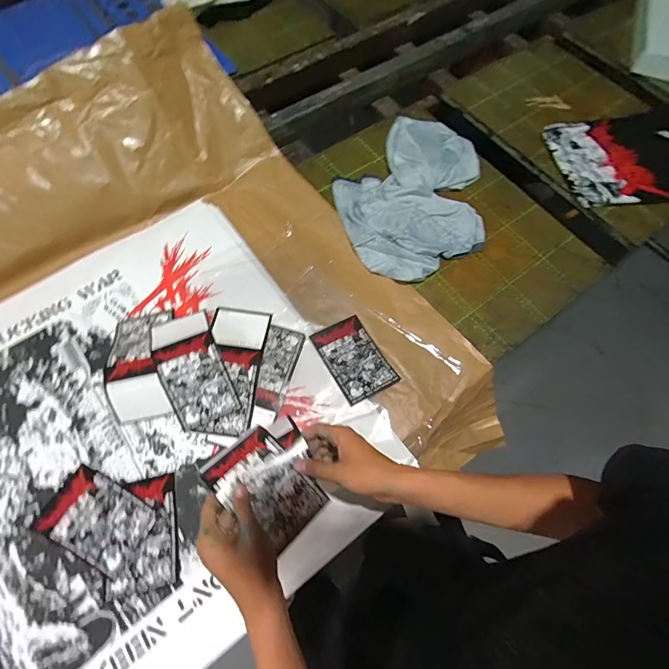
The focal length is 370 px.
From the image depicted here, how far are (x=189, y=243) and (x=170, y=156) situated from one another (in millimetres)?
176

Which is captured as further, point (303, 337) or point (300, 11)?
point (300, 11)

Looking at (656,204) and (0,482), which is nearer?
(0,482)

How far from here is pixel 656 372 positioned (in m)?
1.668

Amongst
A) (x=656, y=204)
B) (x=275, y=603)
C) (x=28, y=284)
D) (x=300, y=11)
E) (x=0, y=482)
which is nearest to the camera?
(x=275, y=603)

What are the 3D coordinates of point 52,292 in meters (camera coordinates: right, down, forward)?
(-0.507, -0.076, 0.661)

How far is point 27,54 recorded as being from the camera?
916mm

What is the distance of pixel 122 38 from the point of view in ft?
2.039

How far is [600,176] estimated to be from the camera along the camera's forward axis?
0.782 meters

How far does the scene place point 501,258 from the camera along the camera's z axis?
722mm

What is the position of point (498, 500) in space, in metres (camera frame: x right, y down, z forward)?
(0.186, 0.189, 0.419)

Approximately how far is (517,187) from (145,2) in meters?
1.102

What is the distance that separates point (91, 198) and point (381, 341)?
0.600 meters

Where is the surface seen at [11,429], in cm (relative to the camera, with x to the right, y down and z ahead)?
(-49.5, 14.6, 56.4)

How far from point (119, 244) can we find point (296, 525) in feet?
1.963

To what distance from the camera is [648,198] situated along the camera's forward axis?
0.746 meters

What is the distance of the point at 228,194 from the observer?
77.1 centimetres

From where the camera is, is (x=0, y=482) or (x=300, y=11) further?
(x=300, y=11)

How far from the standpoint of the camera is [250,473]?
46.1cm

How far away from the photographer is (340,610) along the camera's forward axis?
44.8cm

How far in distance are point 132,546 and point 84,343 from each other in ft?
1.093

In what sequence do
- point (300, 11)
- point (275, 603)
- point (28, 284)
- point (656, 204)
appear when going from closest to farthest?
point (275, 603)
point (28, 284)
point (656, 204)
point (300, 11)

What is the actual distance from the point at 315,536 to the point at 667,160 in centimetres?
106.4
